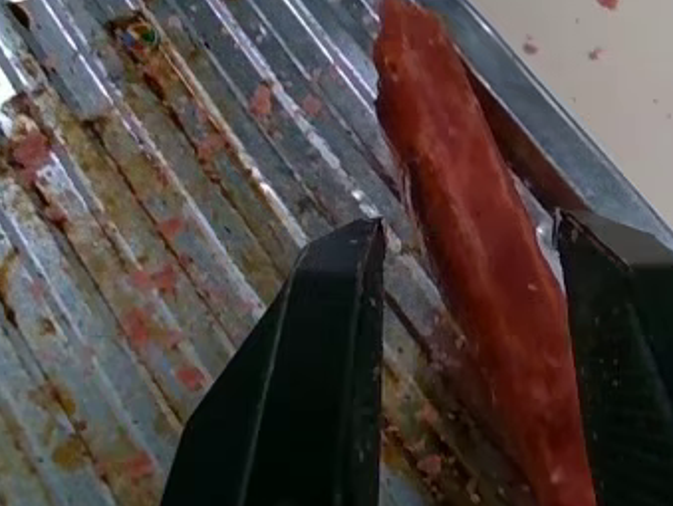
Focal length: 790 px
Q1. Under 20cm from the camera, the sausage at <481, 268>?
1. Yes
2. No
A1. 1

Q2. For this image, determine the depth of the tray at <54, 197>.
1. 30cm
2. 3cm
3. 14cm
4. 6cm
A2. 3

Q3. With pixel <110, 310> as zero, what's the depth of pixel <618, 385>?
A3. -6cm

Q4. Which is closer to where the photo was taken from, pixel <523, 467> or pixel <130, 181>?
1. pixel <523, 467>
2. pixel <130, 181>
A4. 1

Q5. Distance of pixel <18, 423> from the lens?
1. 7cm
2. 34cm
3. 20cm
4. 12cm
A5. 4

